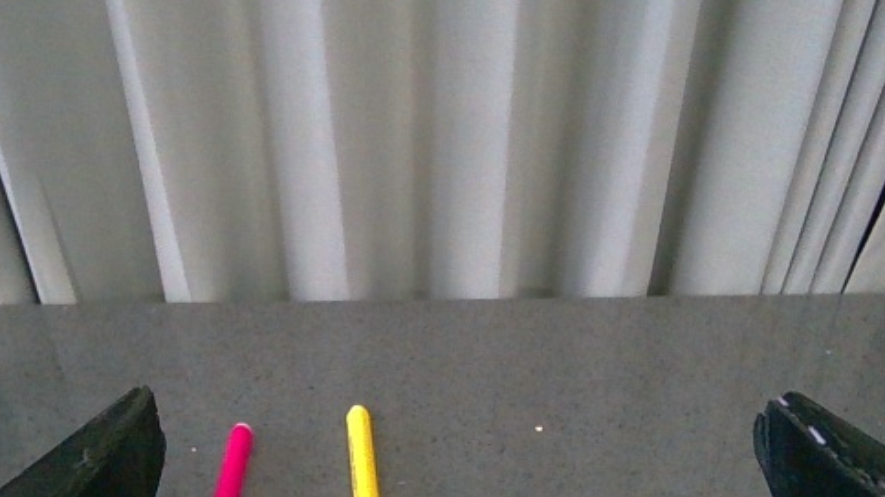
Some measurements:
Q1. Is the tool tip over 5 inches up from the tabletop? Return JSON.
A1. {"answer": true}

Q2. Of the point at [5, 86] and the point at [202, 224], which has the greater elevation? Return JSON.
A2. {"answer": "point at [5, 86]"}

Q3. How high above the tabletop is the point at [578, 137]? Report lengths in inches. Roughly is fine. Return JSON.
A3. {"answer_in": 5}

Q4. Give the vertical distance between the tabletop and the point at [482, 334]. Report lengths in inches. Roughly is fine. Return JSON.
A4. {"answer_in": 0}

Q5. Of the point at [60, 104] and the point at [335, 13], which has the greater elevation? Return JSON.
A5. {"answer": "point at [335, 13]"}

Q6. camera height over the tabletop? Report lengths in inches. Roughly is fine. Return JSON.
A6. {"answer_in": 14}

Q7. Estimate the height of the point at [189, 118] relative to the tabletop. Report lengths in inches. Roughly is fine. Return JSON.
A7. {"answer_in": 7}

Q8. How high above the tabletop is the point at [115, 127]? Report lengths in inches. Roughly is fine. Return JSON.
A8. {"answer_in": 6}

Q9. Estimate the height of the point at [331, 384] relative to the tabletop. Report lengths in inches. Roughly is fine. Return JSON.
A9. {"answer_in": 0}

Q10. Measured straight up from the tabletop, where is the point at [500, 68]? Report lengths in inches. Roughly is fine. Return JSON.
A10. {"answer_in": 8}

